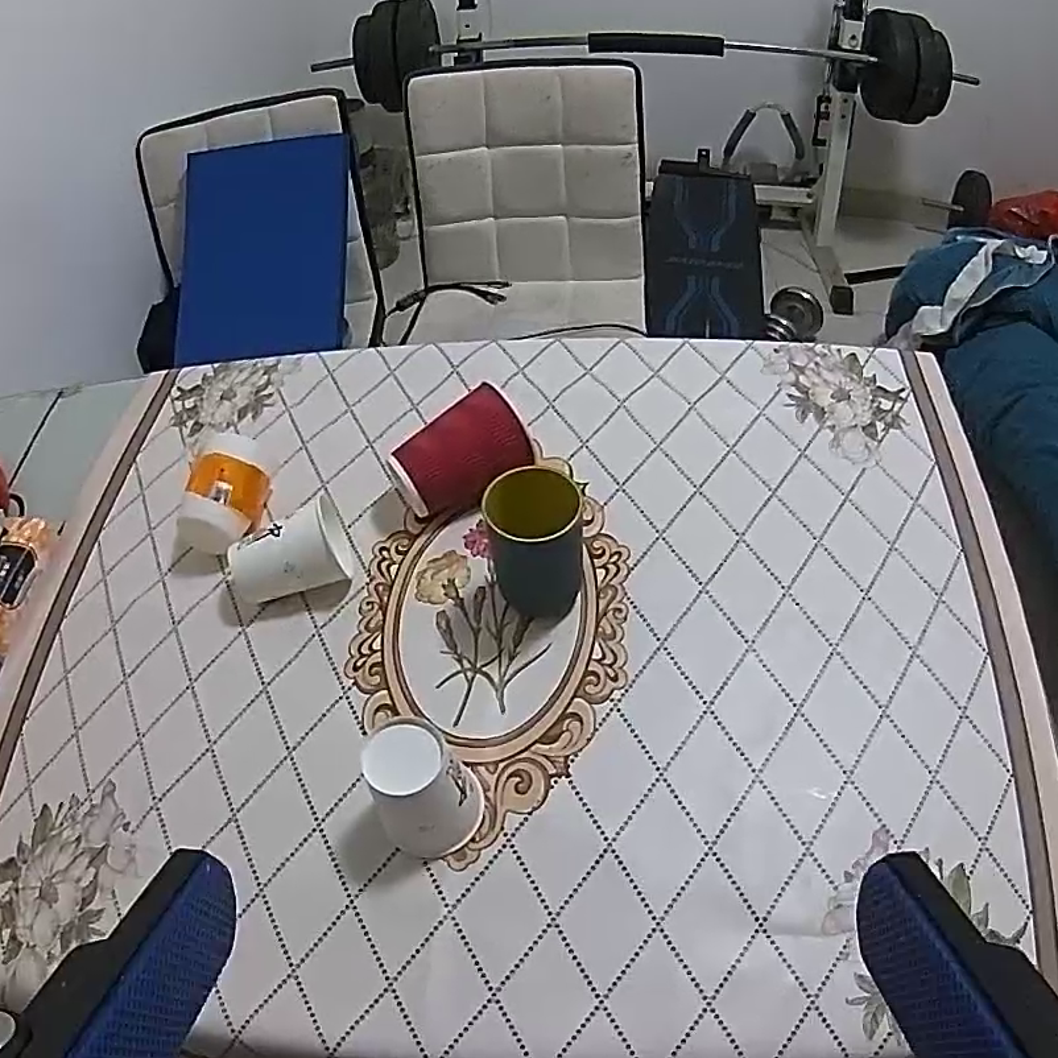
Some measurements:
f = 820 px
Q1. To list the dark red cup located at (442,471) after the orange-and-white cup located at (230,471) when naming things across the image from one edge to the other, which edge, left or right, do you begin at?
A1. left

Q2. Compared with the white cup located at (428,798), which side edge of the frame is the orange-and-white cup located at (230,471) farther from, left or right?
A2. right

